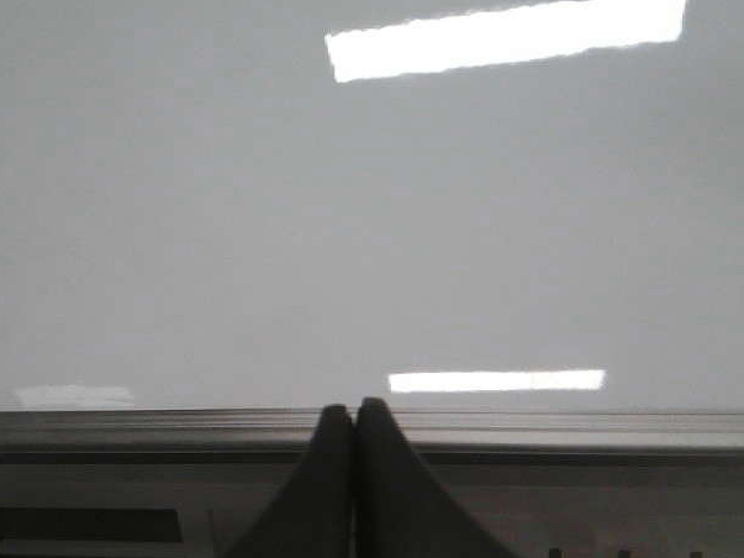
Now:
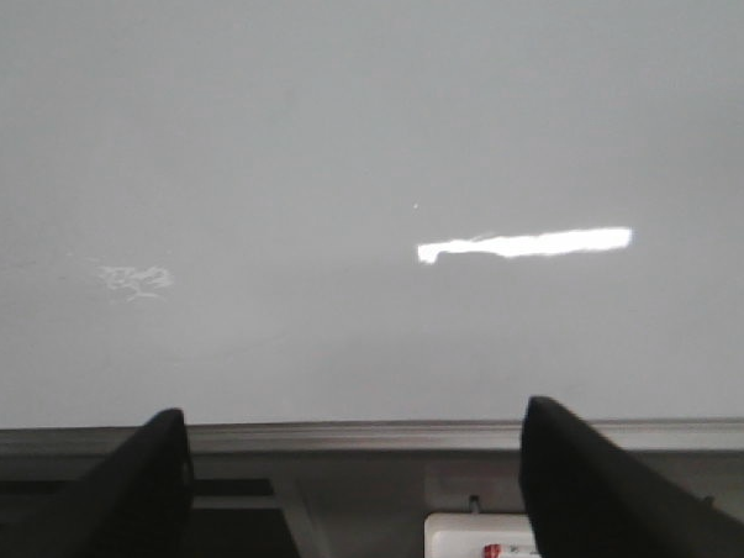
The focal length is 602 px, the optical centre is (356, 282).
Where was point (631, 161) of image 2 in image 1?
[596, 129]
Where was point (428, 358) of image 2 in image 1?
[376, 333]
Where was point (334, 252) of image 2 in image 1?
[281, 214]
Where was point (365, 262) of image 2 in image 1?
[313, 225]
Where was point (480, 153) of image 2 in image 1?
[441, 118]
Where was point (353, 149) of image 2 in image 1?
[310, 111]
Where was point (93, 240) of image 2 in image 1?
[17, 196]
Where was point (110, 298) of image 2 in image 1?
[23, 259]
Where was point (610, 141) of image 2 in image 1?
[574, 109]
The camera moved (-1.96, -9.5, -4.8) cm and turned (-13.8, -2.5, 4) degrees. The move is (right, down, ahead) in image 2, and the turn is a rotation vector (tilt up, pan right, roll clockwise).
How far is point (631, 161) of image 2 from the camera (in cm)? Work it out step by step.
Same point in image 1: (596, 129)
Lens distortion: small
Corrected for the turn = (596, 129) rotated by (13.8, 2.5, -4) degrees = (636, -64)
Shift in y = -64 - 161 = -225 px
Pixels from centre = -64 - 282 = -346 px
Depth = (focal length × move down - pixels from centre × move ahead) / shift = (602 × (-9.5) - (-346) × (-4.8)) / (-225) = (-5719 - 1660.8) / (-225) = -7379.8 / (-225) = 32.8 cm
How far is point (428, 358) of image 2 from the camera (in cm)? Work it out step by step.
Same point in image 1: (376, 333)
Lens distortion: small
Corrected for the turn = (376, 333) rotated by (13.8, 2.5, -4) degrees = (401, 185)
Shift in y = 185 - 358 = -173 px
Pixels from centre = 185 - 282 = -97 px
Depth = (focal length × move down - pixels from centre × move ahead) / shift = (602 × (-9.5) - (-97) × (-4.8)) / (-173) = (-5719 - 465.6) / (-173) = -6184.6 / (-173) = 35.7 cm
